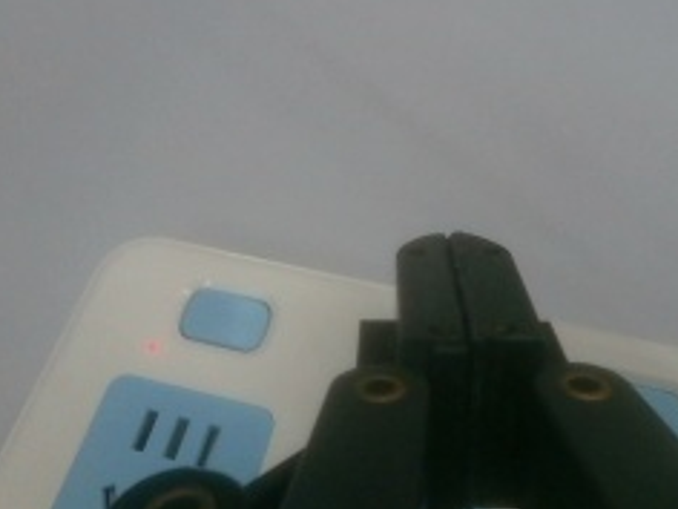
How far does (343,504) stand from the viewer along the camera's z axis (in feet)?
0.180

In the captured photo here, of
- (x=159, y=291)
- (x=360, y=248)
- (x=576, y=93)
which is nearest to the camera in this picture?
(x=159, y=291)

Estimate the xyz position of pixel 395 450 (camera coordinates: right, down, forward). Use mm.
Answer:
(6, 19, 61)

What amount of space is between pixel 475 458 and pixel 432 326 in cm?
1.8

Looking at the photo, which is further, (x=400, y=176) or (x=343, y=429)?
(x=400, y=176)

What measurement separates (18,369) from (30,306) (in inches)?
0.67

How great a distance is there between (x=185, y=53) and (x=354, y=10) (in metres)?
0.060

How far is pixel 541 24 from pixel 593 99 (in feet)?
0.118

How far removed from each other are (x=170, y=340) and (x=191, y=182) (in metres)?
0.068

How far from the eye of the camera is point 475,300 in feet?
0.283

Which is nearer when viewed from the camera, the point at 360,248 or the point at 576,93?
the point at 360,248

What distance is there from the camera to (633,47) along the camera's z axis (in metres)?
0.202

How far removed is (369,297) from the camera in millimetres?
132

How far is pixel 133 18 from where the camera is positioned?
0.220m

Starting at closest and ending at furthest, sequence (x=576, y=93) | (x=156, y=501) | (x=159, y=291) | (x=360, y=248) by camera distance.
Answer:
(x=156, y=501)
(x=159, y=291)
(x=360, y=248)
(x=576, y=93)

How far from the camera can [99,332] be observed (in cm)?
13.3

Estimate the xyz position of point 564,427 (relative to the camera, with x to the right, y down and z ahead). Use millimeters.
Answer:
(23, 18, 63)

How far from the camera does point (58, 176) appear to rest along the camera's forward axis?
18.9cm

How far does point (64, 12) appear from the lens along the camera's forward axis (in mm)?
223

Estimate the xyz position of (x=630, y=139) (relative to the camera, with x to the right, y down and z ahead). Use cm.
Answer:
(9.0, -3.5, 18.4)

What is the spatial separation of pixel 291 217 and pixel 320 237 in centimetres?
1.1

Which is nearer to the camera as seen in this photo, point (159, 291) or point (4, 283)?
point (159, 291)

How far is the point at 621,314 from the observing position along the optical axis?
15.8cm
